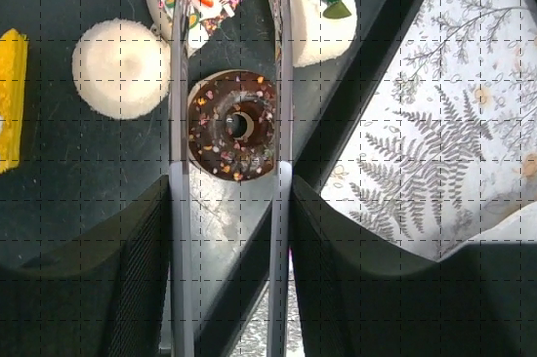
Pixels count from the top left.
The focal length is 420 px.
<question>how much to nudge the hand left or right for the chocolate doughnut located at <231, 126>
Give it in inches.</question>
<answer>0.1 inches left</answer>
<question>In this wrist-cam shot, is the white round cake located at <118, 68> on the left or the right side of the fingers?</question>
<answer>left</answer>
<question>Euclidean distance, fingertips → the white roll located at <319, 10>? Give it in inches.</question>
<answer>around 5.1 inches</answer>
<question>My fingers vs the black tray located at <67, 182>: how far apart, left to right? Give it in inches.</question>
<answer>3.9 inches left</answer>
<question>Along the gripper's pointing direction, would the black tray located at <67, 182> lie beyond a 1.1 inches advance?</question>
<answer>yes</answer>
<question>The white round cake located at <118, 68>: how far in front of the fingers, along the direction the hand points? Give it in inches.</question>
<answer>around 3.4 inches</answer>
